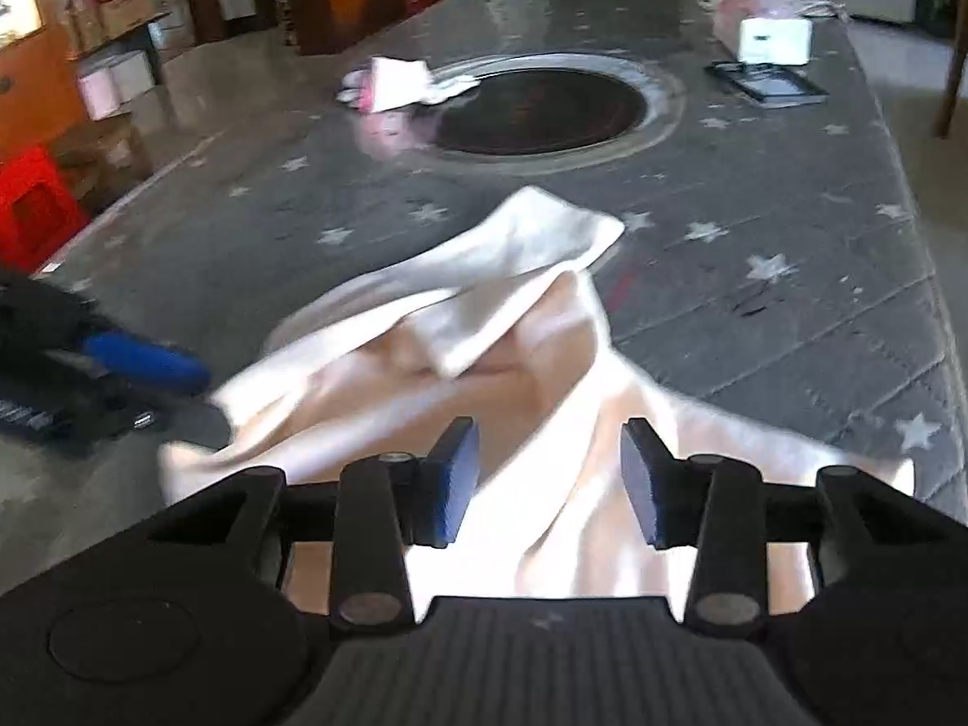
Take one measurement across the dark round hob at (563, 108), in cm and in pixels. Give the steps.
True size ~ 19.3 cm
Endpoints: (440, 119), (644, 102)
Size in pixels = sqrt((644 - 440)**2 + (119 - 102)**2) = 205 px
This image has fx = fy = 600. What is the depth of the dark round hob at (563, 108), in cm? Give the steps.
Depth = focal length * true size / size in pixels = 600 * 19.3 / 205 = 56.5 cm
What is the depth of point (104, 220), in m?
0.466
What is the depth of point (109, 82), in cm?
288.4
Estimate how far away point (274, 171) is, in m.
0.496
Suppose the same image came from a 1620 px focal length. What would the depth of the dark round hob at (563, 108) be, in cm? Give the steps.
Depth = focal length * true size / size in pixels = 1620 * 19.3 / 205 = 152.5 cm
